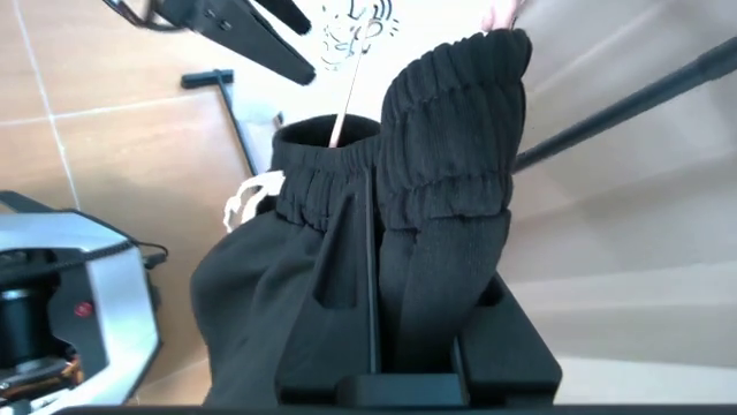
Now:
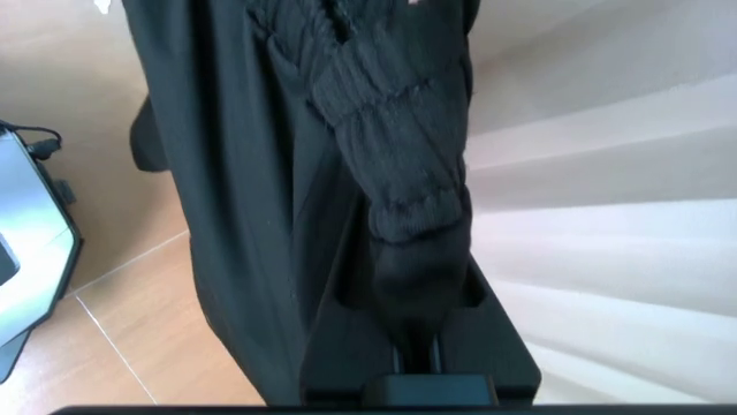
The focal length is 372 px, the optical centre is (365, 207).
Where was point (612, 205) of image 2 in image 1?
[656, 367]
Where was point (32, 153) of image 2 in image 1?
[145, 264]
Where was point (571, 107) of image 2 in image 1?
[605, 270]
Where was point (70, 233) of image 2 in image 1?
[155, 336]
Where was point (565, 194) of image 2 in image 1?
[609, 349]
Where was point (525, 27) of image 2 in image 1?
[559, 199]
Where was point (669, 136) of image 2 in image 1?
[698, 307]
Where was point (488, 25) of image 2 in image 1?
[527, 194]
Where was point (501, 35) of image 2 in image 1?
[539, 202]
